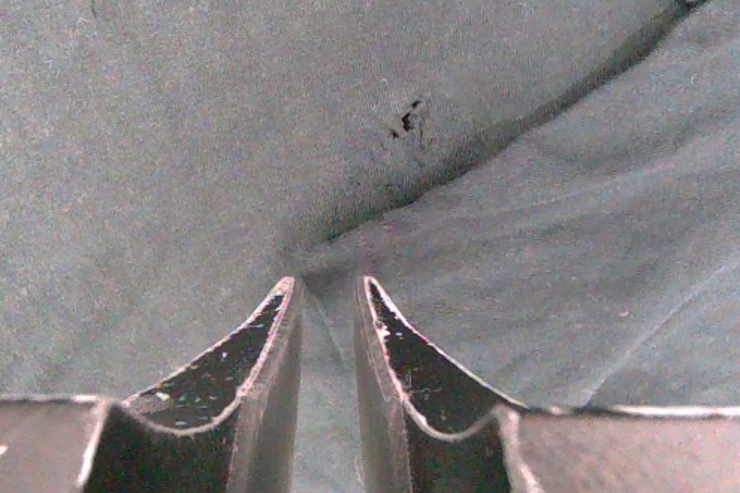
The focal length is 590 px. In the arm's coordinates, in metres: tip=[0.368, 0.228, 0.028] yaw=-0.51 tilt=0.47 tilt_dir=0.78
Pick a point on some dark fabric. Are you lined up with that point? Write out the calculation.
Dark fabric: pixel (165, 70)
Where the gripper would land: (324, 278)
Offset right in the picture ≈ -0.035 m
Offset up in the picture ≈ 0.054 m
Picture right, in the arm's axes = (cos(yaw), sin(yaw)) = (cos(-0.51), sin(-0.51)) = (0.873, -0.488)
Picture up, in the arm's axes = (-sin(yaw), cos(yaw)) = (0.488, 0.873)
Move = offset right × picture right + offset up × picture up = -0.035 × (0.873, -0.488) + 0.054 × (0.488, 0.873) = (-0.004, 0.064) m
Target = tip + move = (0.368, 0.228) + (-0.004, 0.064) = (0.364, 0.292) m
Distance to move = √((-0.004)² + 0.064²) = 0.064 m
Lined up (within 0.02 m)? 0.064 ≥ 0.02, so no
